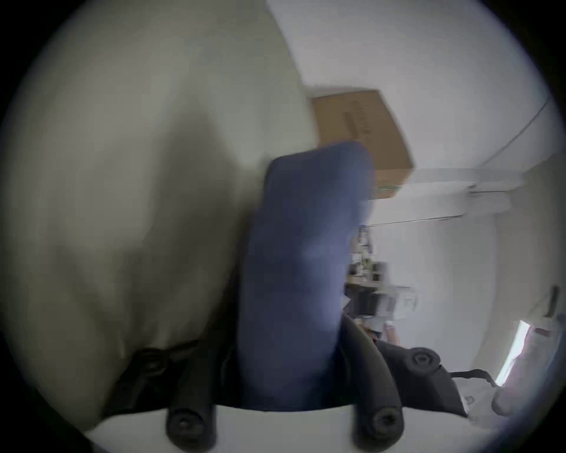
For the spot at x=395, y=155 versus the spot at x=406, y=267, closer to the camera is the spot at x=395, y=155.
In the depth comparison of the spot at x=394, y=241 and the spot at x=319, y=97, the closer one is the spot at x=319, y=97.
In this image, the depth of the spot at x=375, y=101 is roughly 75.3 centimeters.
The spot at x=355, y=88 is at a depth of 76.9 centimeters.
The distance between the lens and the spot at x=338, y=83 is 74.6 centimeters.
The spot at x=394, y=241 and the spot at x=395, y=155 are 291.5 centimeters apart.
